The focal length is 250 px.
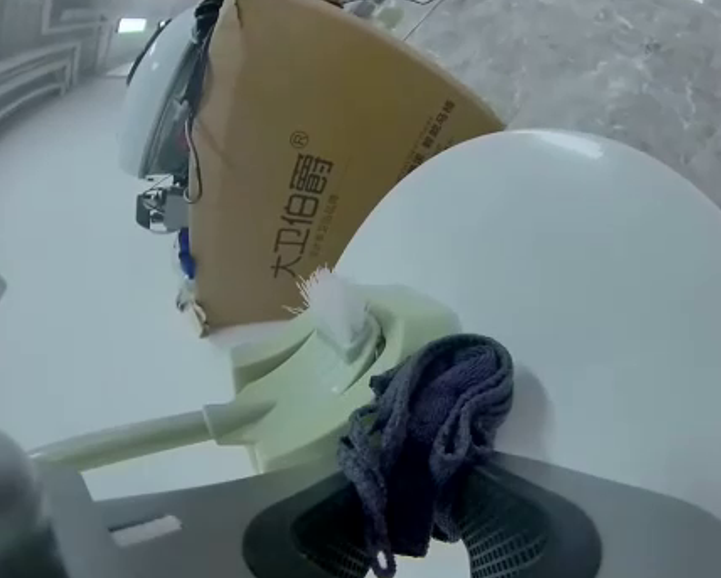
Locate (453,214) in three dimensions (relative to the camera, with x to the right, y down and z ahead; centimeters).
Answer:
(5.3, -4.4, 14.0)

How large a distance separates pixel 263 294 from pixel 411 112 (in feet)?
1.925

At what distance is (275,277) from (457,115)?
60.1 centimetres

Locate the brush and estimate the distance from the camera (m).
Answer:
(337, 315), 0.124 m

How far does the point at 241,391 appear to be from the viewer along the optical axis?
0.134m

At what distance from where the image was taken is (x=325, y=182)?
21.42 inches

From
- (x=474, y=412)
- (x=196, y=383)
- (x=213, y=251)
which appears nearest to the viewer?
(x=474, y=412)

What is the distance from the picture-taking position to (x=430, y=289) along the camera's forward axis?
0.507 feet

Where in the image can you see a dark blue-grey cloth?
[433,418]

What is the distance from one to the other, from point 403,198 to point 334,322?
0.345 feet

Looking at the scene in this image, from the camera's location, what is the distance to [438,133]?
0.528 metres

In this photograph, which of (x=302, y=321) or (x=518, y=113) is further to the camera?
(x=518, y=113)

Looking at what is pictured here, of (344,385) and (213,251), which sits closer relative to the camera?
(344,385)

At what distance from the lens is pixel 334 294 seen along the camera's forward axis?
0.125 metres

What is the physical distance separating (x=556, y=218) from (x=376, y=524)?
144 millimetres

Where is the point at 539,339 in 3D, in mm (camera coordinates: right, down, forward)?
(80, 22, 94)

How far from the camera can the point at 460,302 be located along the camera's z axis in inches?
5.28

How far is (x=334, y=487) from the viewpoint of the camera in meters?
0.066

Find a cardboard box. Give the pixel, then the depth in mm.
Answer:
(307, 184), 532 mm

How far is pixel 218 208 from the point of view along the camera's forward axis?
49.9 cm
